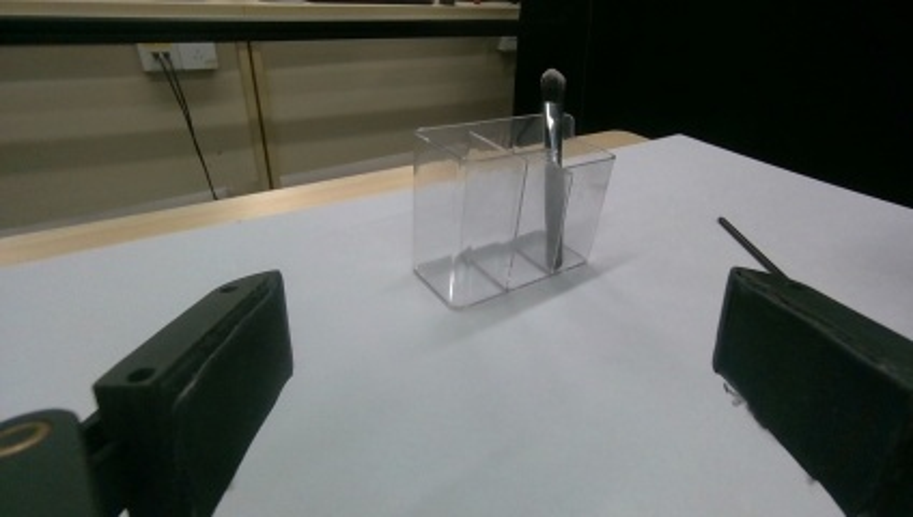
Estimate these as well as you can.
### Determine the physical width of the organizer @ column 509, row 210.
Approximately 131 millimeters.

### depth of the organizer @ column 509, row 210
Approximately 277 millimeters.

